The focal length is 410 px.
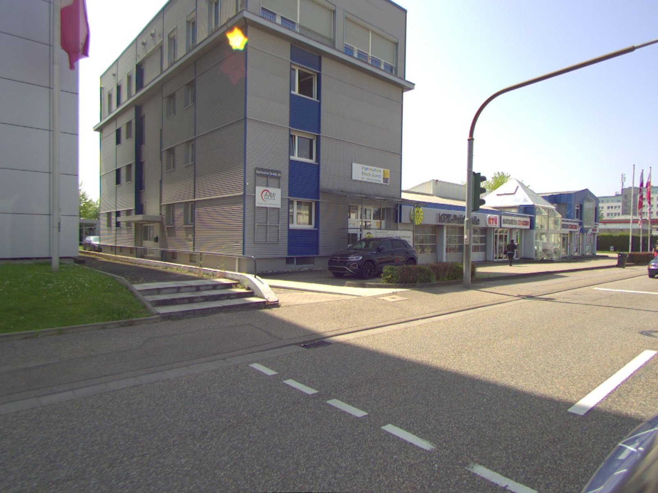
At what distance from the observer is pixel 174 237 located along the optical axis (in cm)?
2121

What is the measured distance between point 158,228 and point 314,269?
37.5 ft

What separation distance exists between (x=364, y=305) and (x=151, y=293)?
14.1 feet

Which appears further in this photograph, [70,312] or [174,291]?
[174,291]

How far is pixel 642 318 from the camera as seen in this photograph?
8.60 m

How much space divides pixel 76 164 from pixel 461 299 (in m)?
11.6

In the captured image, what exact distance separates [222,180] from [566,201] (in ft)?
132

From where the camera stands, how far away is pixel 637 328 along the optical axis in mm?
7562

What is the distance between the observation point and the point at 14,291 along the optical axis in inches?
256

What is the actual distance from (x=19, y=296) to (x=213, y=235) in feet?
38.8

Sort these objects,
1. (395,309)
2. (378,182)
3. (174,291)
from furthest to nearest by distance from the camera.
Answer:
(378,182) → (395,309) → (174,291)

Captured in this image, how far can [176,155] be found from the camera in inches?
827

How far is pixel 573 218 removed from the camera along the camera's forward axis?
42488 millimetres

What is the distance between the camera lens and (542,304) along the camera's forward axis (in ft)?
34.0

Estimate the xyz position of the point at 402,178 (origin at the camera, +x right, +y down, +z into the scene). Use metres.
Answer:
(4.13, -3.71, 23.42)

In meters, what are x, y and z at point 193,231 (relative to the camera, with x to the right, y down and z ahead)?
(-6.63, -0.69, 19.51)

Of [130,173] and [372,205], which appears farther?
[130,173]

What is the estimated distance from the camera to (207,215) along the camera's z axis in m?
18.5

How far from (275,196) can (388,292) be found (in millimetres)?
8204

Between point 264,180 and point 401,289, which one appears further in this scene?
point 264,180

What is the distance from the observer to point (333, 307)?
849 centimetres

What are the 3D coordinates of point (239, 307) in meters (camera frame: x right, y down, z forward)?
(-1.70, 1.11, 7.67)

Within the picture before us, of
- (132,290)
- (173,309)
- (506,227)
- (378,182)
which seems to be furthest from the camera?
(506,227)
